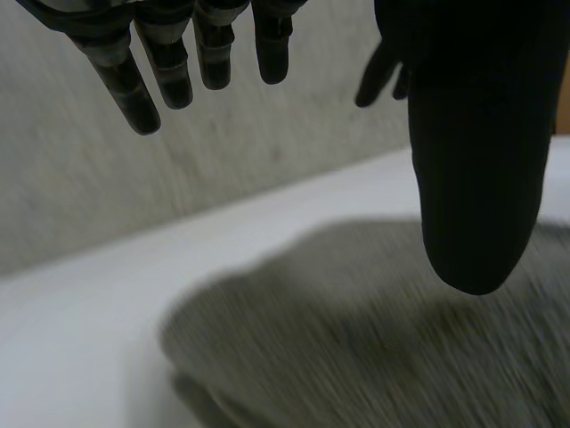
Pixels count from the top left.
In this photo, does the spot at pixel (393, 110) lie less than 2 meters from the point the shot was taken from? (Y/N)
Y
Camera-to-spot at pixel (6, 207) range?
Around 0.534 meters
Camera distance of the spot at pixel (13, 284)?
Around 0.534 meters
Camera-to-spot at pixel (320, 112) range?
Around 0.714 meters
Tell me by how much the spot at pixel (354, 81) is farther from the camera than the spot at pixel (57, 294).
Around 0.278 meters
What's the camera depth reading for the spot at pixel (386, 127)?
Around 0.786 meters
